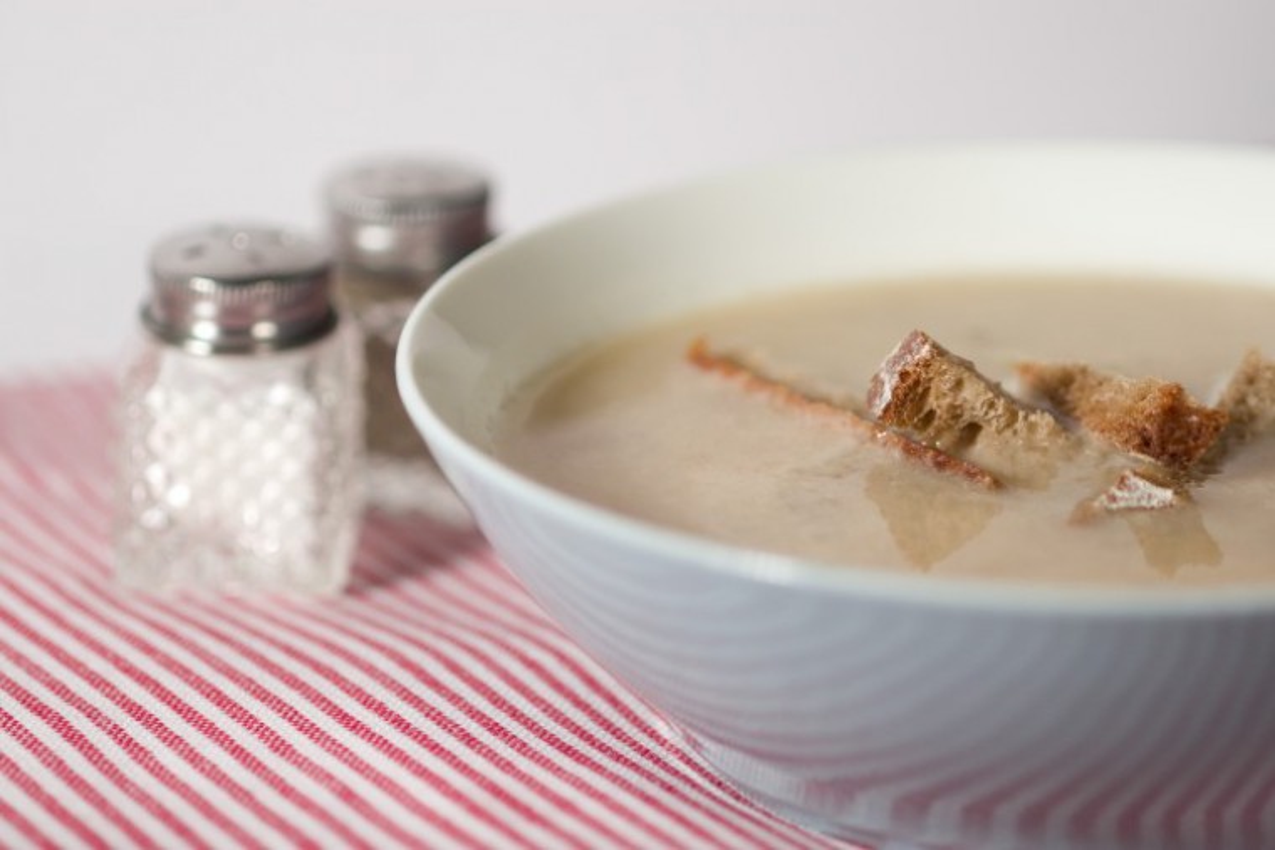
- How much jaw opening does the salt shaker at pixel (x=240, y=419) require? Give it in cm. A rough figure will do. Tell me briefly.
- 4 cm or so.
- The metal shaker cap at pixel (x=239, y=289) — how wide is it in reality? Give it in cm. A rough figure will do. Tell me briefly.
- Maybe 3 cm.
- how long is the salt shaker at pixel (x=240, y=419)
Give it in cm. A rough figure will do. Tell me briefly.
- 7 cm, roughly.
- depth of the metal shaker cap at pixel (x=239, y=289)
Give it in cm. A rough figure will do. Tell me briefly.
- Approximately 54 cm.
